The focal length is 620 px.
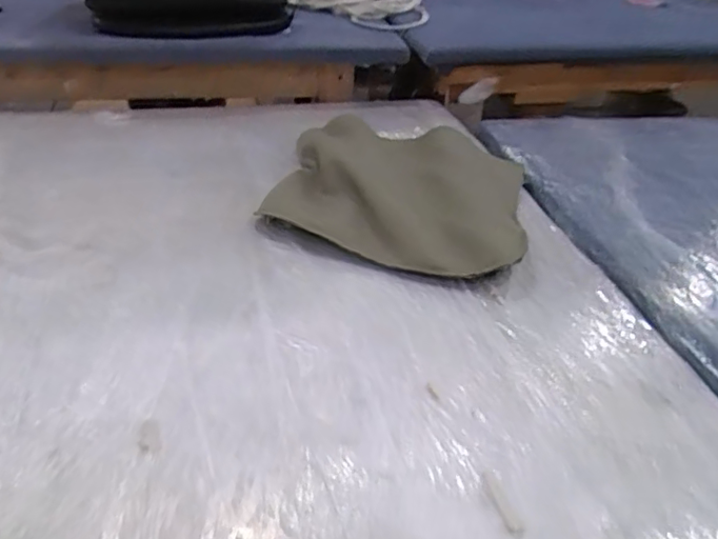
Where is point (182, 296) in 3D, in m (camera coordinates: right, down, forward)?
(-0.231, 0.035, 0.809)

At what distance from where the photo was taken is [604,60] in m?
1.38

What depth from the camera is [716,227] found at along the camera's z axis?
100.3 cm

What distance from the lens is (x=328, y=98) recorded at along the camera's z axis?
4.954ft

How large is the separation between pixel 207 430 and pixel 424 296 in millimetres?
331

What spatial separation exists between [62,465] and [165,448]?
9.6 cm

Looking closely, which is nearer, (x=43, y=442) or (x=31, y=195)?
(x=43, y=442)

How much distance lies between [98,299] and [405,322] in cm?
39.3

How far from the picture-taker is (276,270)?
34.27 inches

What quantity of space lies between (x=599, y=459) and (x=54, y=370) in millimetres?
585

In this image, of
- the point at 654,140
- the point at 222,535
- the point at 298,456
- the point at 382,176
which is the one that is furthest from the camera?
the point at 654,140

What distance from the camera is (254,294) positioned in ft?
2.67

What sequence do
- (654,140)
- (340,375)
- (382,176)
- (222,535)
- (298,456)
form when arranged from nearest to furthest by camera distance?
(222,535) < (298,456) < (340,375) < (382,176) < (654,140)

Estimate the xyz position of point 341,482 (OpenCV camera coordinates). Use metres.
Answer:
(-0.016, 0.202, 0.585)

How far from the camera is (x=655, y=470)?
599 millimetres

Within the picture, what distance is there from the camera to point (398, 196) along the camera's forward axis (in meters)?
0.94

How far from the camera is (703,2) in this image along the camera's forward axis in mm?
1694

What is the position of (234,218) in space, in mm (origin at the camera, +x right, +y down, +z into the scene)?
(-200, -82, 991)

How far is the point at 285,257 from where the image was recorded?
89.8 centimetres

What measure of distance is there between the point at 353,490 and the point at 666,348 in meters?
0.42

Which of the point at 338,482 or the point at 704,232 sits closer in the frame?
the point at 338,482

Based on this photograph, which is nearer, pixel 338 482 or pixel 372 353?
pixel 338 482

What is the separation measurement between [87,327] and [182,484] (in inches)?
10.63
